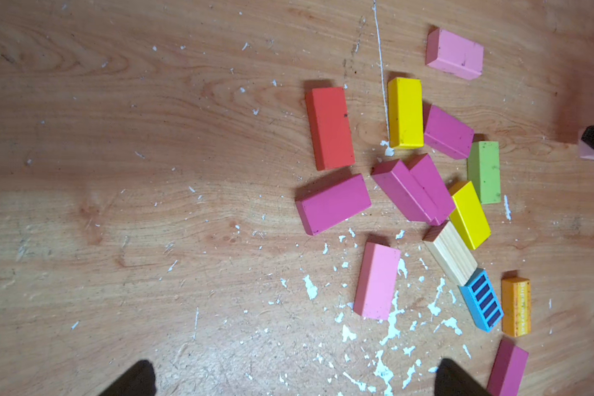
[request] narrower than 0.02 m, the light pink block at 380,256? Format: JSON
[reply] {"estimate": false}
[request] To grasp the magenta block at 450,136, what opening width is needed? I need it in m. Format: JSON
[reply] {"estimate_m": 0.033}
[request] Give me the range from the camera to the light pink block at 380,256. I need it in m. Format: JSON
[reply] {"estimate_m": 0.244}
[request] What does the green block at 484,157 measure across? I need it in m. Format: JSON
[reply] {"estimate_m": 0.033}
[request] what is distance between the green block at 484,157 and the magenta block at 450,136
I need it in m. Format: JSON
[reply] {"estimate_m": 0.049}
[request] How far off is the pale pink block at 453,53 from the light pink block at 380,256? I need it in m. Format: JSON
[reply] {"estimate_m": 0.197}
